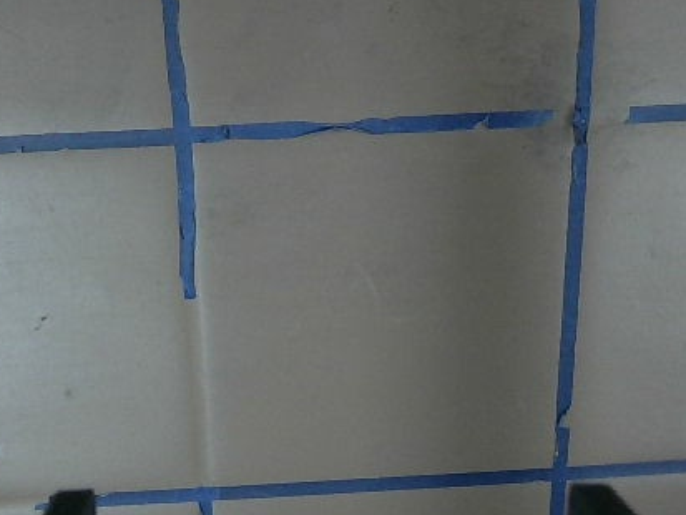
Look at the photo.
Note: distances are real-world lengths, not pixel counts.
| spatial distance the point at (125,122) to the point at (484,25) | 21.6 cm |
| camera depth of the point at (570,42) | 45.6 cm |
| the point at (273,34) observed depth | 43.4 cm |
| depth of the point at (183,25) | 42.6 cm |
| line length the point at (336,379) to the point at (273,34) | 22.0 cm |
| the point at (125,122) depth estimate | 43.8 cm |
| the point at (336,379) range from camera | 50.1 cm |
